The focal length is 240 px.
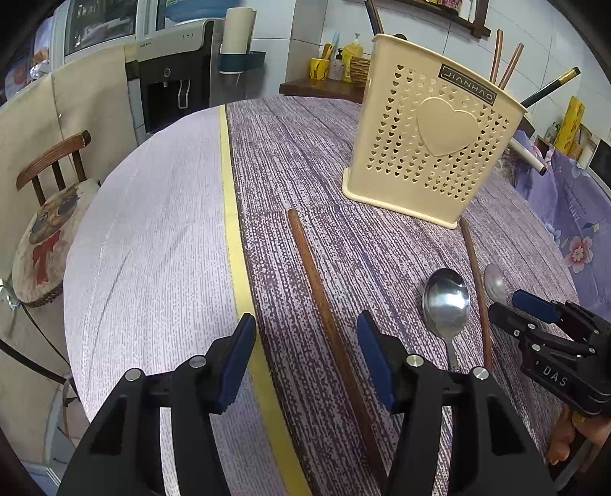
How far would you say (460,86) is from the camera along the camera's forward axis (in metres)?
0.11

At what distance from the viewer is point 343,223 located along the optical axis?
0.19 m

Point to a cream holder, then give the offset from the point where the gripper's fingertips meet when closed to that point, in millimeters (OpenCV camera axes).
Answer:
[431, 133], offset (99, -132, 17)

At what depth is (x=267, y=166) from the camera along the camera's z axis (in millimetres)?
235

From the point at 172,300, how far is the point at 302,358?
0.283 ft

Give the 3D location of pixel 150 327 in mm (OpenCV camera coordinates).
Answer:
(-93, 43, 113)

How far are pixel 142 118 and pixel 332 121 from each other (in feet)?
2.50

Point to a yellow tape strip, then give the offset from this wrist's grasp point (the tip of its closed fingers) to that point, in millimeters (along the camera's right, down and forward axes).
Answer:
[232, 213], offset (-60, -70, 51)

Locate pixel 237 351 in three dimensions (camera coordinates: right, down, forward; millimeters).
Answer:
(-27, 38, 84)

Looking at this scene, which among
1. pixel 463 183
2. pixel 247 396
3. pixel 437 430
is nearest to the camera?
pixel 437 430

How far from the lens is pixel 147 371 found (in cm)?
9.6

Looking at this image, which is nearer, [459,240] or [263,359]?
[263,359]

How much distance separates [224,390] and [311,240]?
0.13 meters

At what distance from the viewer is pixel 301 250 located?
167mm

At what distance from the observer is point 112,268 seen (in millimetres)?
131

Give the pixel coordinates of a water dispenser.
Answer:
(172,76)

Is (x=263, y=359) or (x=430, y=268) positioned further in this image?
(x=430, y=268)

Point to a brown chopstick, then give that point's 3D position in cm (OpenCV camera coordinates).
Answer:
(317, 282), at (0.7, 1.7, 15.0)

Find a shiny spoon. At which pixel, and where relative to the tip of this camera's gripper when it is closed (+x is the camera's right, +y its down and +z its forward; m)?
(444, 302), offset (0.089, -0.005, 0.000)

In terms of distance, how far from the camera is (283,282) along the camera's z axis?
0.15m

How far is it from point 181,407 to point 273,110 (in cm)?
45.4

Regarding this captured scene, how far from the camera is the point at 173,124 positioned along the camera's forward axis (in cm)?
30.2

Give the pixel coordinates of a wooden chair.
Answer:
[53,160]
